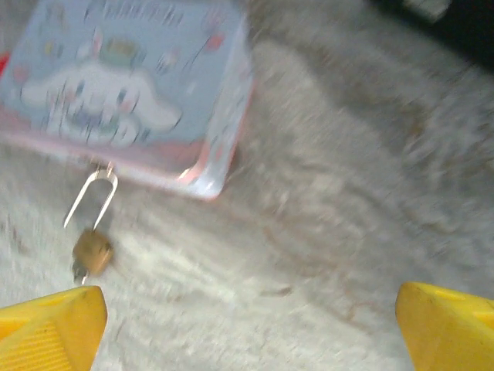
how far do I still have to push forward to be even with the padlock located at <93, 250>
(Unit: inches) 4.9 in.
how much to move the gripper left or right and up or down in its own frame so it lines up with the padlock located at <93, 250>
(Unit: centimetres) 12.6 cm to the left and 8.1 cm down.
